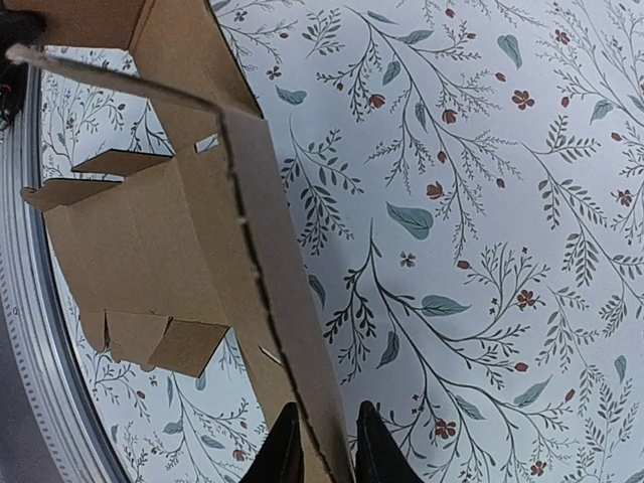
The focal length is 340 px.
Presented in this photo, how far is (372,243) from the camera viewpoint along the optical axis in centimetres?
22.8

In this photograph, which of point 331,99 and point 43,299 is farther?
point 43,299

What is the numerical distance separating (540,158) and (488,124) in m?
0.045

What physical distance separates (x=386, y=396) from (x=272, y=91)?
0.244 meters

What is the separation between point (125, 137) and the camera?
288mm

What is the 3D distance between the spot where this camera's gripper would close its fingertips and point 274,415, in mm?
154

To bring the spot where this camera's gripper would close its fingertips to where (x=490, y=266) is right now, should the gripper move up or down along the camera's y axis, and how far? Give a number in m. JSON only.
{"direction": "up", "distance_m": 0.035}

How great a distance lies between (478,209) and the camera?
0.697 ft

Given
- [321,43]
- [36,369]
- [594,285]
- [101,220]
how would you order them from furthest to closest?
[36,369] → [321,43] → [101,220] → [594,285]

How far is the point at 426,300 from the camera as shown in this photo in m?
0.217

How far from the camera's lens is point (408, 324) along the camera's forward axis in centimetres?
21.9

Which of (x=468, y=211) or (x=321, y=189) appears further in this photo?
(x=321, y=189)

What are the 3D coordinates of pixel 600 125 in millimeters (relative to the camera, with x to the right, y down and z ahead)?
(210, -87, 192)

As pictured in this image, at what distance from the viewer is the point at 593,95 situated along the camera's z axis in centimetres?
19.3

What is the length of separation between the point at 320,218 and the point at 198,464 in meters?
0.243

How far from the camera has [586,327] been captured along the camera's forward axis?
0.188 meters

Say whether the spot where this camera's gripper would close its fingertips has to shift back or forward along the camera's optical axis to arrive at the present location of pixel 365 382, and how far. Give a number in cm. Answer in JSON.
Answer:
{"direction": "forward", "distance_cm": 12.9}

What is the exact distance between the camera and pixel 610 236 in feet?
0.613

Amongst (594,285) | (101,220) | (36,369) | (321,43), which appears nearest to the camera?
(594,285)

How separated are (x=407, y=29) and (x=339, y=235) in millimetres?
172

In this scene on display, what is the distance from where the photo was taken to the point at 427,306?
0.217m

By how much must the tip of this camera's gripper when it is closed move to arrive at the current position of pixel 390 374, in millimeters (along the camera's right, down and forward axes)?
(45, 39, 125)

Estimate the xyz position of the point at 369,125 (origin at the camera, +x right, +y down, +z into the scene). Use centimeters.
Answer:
(3.3, -8.1, 23.3)

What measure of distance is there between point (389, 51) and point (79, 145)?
333 millimetres

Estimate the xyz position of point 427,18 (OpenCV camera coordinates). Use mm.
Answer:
(83, -177, 227)

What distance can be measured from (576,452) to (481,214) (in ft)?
0.671

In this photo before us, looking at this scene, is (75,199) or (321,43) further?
(321,43)
